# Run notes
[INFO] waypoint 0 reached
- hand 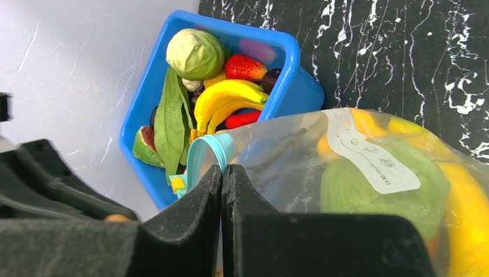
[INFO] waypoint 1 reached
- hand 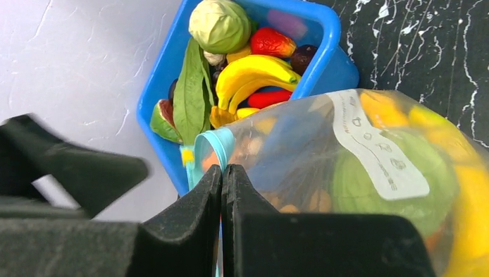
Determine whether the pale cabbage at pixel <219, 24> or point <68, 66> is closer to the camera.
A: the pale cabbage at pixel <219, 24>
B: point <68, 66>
A
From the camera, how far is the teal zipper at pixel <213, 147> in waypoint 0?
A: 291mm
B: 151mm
B
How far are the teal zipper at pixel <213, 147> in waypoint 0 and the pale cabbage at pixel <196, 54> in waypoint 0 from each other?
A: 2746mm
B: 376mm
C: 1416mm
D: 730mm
B
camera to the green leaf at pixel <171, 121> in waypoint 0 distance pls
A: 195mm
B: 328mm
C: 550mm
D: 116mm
C
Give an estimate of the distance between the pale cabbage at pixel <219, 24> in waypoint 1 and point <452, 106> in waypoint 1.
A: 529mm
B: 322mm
B
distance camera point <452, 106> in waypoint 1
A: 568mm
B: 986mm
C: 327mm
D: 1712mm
C
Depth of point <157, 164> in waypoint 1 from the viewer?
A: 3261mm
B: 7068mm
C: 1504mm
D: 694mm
D
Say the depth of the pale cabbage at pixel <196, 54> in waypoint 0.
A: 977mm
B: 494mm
B
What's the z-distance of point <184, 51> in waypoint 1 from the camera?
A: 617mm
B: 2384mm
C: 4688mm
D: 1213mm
A
